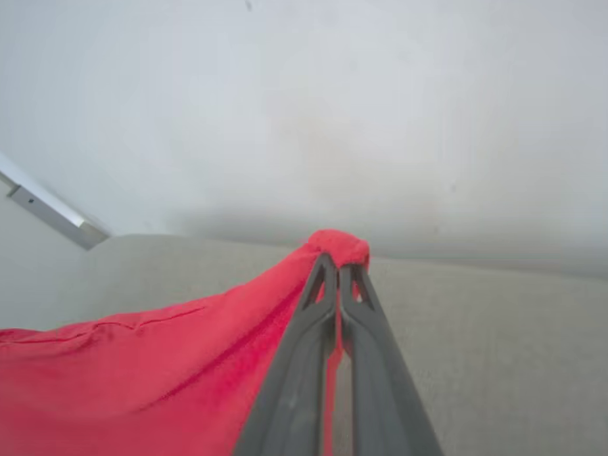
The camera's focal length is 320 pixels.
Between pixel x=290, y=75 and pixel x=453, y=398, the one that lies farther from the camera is pixel x=290, y=75.
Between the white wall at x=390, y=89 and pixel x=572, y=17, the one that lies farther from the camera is the white wall at x=390, y=89.
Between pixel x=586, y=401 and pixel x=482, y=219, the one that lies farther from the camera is pixel x=482, y=219.
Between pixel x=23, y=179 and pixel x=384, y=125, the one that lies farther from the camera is pixel x=23, y=179.
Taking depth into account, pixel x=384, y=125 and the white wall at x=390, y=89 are 4 cm apart.
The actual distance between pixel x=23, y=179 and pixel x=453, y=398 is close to 107 cm.
